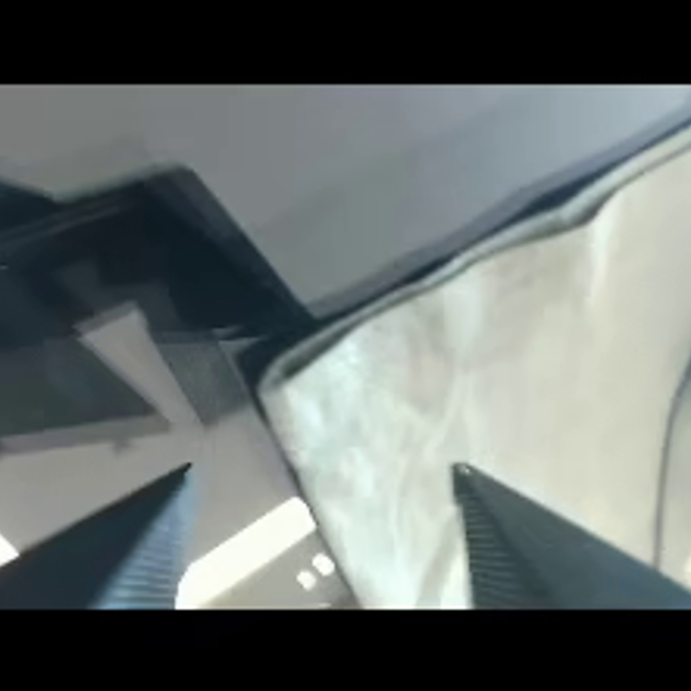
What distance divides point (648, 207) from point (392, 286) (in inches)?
3.40

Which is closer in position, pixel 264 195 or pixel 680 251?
pixel 264 195

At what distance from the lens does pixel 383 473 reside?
21.0cm

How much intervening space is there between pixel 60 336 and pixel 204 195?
4.2 centimetres

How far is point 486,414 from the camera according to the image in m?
0.223

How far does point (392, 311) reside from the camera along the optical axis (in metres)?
0.190

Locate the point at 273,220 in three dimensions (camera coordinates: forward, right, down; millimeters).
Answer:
(169, -16, -28)

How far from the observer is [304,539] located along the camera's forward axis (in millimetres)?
213

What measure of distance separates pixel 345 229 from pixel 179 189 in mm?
42

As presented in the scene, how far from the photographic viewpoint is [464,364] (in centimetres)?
20.9

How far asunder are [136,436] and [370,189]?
0.263 feet

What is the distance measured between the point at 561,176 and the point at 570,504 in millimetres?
122

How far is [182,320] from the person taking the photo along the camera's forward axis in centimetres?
16.8

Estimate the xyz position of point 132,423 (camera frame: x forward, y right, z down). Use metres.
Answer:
(0.173, -0.050, 0.018)

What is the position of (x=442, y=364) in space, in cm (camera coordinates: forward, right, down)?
(20.5, 2.6, 0.5)

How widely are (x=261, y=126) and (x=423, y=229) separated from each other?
0.170ft

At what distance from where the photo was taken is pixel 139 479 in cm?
18.1

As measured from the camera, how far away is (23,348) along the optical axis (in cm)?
15.3

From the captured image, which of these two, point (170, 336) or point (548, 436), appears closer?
point (170, 336)

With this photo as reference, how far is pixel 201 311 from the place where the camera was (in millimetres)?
170
